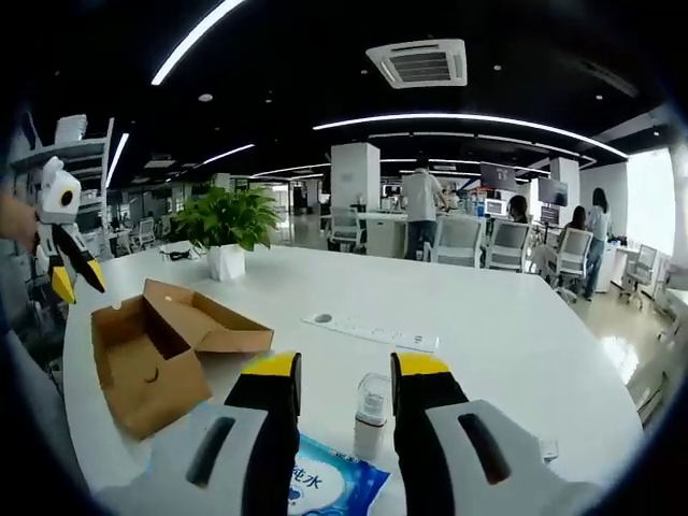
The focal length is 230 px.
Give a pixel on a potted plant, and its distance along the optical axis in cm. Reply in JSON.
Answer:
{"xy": [224, 220], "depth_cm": 66.3}

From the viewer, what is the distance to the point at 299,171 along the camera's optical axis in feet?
18.35

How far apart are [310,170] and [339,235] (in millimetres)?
3010

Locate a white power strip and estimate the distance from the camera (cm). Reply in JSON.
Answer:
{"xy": [371, 331], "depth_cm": 44.7}

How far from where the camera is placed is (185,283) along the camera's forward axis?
676mm

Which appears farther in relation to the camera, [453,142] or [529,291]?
[453,142]

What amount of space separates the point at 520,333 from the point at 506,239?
6.425 ft

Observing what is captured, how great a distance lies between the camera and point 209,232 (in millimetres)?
650

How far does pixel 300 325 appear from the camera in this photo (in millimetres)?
472

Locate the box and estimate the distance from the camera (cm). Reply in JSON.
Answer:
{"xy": [161, 344], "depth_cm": 31.9}

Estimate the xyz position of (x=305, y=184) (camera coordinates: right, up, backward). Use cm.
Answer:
(-103.8, 183.4, -566.9)

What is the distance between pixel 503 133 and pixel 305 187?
502.5 centimetres

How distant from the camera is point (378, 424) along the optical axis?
15.2cm

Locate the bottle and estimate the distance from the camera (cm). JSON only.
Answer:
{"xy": [372, 414], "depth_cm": 15.3}

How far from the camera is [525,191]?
4689 mm

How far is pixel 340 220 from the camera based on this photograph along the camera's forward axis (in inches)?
135.50

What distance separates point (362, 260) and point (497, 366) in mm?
724

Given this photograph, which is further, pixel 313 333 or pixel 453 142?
pixel 453 142

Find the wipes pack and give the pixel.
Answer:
[323,485]

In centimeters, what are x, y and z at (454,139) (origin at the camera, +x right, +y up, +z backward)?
(260.7, 277.3, -449.4)

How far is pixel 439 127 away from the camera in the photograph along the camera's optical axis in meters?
4.03

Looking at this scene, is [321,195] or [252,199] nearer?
[252,199]
